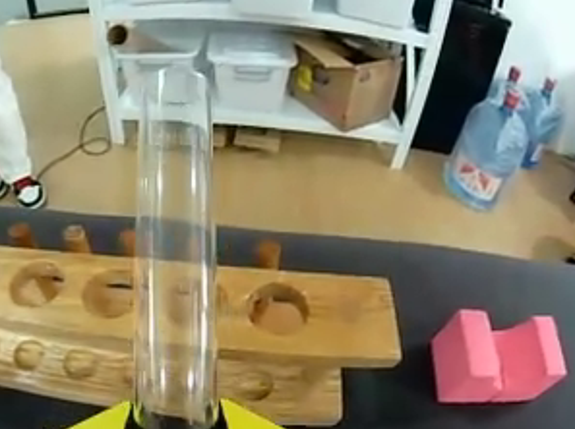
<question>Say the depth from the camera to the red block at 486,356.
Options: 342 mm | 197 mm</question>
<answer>197 mm</answer>
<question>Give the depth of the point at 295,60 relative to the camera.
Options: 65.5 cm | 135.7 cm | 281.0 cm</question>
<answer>135.7 cm</answer>
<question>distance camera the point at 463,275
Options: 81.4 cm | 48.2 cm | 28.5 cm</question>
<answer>28.5 cm</answer>
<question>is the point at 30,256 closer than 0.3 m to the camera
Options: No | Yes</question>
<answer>Yes</answer>
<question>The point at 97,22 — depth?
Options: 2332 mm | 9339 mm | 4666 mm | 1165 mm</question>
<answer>1165 mm</answer>
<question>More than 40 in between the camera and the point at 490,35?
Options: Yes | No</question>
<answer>Yes</answer>
